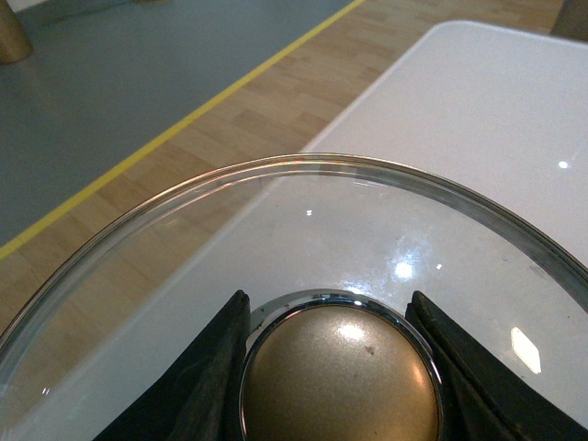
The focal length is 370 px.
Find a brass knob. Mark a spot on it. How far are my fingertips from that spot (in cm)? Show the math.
Where the fingertips would meet: at (325, 302), depth ~ 10.2 cm
Brass knob: at (340, 377), depth ~ 7.6 cm
Forward = object depth - fingertip depth = 7.6 - 10.2 = -2.6 cm
Right of the fingertips ~ 0.1 cm
Down from the fingertips ~ 1.0 cm
Total distance = sqrt(forward**2 + right**2 + down**2) = sqrt((-2.6)**2 + 0.1**2 + 1.0**2) = 2.8 cm
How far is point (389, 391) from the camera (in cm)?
7.5
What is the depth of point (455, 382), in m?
0.072
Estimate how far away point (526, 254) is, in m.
0.158
